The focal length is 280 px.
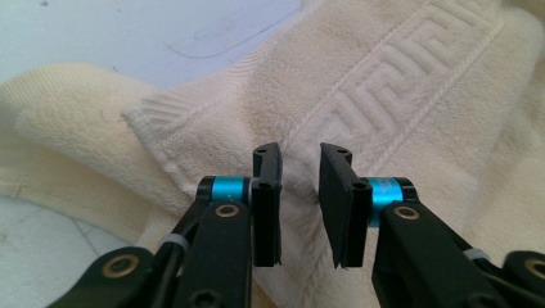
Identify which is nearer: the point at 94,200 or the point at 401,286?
the point at 401,286

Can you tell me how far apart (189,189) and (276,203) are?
5.6 cm

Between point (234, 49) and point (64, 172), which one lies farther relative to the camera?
point (234, 49)

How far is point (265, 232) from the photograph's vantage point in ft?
0.261

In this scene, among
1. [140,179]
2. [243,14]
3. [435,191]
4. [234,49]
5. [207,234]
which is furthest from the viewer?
[243,14]

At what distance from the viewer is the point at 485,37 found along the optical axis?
208mm

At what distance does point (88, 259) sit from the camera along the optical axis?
0.416 ft

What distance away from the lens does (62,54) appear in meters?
0.194

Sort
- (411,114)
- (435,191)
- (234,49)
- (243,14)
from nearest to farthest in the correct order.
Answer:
(435,191)
(411,114)
(234,49)
(243,14)

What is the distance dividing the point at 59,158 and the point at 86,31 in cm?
12.3

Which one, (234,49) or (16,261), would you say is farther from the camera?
(234,49)

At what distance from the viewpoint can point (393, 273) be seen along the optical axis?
0.230 ft

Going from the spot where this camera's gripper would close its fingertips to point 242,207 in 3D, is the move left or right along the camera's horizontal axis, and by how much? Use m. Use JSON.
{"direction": "left", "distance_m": 0.018}

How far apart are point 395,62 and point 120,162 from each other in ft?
0.591

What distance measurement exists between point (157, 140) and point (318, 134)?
0.282ft

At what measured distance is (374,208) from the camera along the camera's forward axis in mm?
77

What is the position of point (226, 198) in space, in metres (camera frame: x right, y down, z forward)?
(-0.013, 0.013, 0.082)

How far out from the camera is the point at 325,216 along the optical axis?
0.319 ft

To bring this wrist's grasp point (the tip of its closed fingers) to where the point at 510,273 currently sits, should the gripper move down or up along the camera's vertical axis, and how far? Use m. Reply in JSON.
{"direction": "down", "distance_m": 0.017}

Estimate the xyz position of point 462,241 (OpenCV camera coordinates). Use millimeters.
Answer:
(44, 20, 63)

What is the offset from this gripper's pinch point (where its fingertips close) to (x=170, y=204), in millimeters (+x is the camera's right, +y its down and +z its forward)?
(-54, 15, 6)

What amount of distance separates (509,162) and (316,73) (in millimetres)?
135

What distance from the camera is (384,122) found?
169 mm

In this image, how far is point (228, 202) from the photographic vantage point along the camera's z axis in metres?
0.076

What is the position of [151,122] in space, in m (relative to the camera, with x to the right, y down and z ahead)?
(-0.057, -0.015, 0.133)

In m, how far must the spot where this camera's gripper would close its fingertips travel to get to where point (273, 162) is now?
0.024
